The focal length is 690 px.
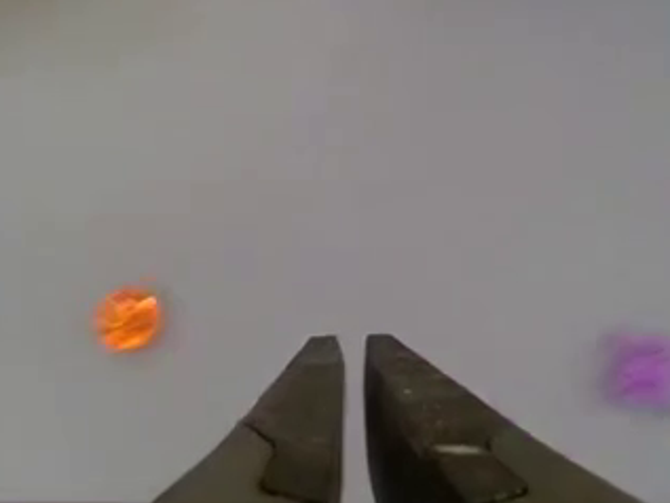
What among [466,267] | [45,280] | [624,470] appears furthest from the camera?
[45,280]

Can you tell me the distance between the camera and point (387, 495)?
0.304ft

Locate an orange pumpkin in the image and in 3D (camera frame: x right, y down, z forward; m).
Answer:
[127,318], at (-0.080, 0.026, 0.260)

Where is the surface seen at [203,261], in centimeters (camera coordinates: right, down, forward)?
(-5.2, 0.4, 26.7)

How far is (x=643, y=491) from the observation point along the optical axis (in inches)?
8.69

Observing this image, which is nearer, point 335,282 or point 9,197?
point 335,282

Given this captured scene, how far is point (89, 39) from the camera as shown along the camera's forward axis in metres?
0.308

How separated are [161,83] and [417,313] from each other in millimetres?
149

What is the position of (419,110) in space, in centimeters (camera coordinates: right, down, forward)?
(3.2, -5.5, 27.0)

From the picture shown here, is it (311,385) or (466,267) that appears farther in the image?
(466,267)

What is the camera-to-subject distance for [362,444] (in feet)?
0.781

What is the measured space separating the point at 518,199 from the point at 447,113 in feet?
0.145

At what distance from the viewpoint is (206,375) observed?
254mm

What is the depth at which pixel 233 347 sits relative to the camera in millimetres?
255

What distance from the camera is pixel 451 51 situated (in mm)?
275

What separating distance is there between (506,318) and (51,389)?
0.174m

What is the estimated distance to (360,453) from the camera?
9.34 inches

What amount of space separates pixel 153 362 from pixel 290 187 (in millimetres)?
86
